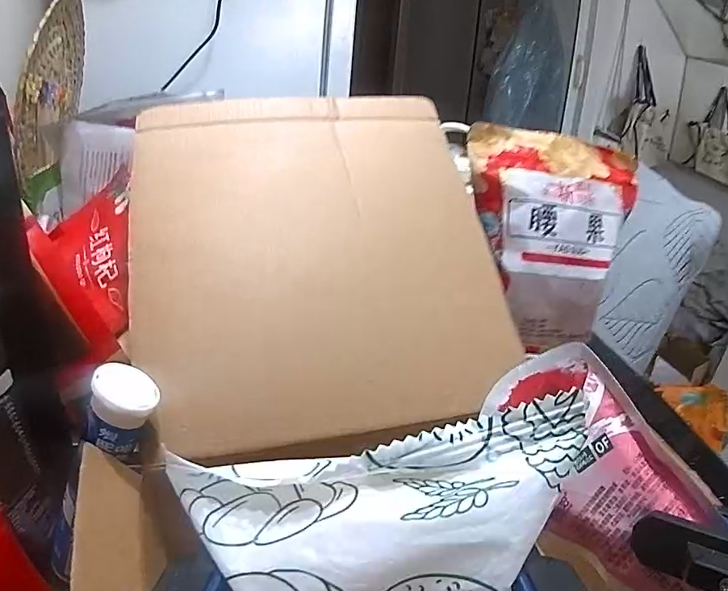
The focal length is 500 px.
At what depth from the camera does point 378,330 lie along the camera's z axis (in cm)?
28.0

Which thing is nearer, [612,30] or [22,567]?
[22,567]

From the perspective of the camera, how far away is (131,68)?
28.87 inches

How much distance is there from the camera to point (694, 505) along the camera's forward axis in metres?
0.12

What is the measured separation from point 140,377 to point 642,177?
0.71 metres

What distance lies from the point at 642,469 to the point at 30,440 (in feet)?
0.92

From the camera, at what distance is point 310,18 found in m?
0.80

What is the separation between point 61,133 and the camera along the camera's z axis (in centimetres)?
39.5

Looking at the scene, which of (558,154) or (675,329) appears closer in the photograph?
(558,154)

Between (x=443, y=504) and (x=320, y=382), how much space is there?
0.18 metres

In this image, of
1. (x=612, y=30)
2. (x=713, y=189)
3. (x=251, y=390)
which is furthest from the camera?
(x=713, y=189)

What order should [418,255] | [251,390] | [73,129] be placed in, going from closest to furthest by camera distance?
1. [251,390]
2. [418,255]
3. [73,129]

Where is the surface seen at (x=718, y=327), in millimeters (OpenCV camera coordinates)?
(1401, 64, 1600)

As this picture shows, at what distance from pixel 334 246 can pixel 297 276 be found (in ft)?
0.10

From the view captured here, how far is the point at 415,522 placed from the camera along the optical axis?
8.2 cm

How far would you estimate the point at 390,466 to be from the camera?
9.0 cm

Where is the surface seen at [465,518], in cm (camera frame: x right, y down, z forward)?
(1.9, 4.0, 8.3)

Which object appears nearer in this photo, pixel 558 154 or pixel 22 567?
pixel 22 567

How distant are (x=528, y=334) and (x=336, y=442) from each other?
0.23m

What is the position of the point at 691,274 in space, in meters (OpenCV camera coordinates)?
(0.404, -0.043, 0.521)

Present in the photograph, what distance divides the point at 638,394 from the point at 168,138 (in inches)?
19.58

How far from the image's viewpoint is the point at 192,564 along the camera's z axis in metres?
0.08

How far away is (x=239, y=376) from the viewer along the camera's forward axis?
24.8 centimetres
